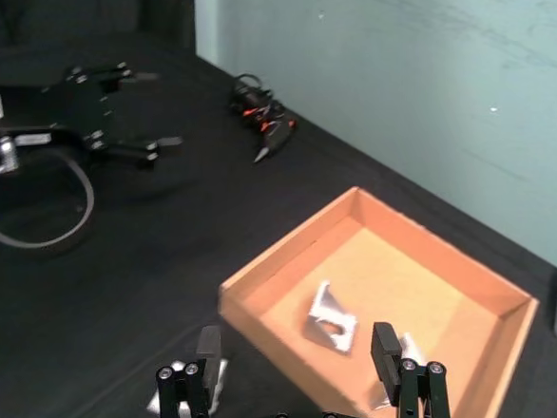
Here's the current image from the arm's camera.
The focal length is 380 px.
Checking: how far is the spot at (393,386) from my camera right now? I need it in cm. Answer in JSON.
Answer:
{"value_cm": 13.5}
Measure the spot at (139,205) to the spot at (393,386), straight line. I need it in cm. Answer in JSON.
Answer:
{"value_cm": 32.2}
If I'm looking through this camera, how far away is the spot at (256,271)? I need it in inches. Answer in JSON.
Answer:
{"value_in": 12.5}
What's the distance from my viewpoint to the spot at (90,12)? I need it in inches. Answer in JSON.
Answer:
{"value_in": 28.2}
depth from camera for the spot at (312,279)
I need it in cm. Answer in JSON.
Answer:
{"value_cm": 35.7}
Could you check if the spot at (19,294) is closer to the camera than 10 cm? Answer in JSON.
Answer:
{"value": false}
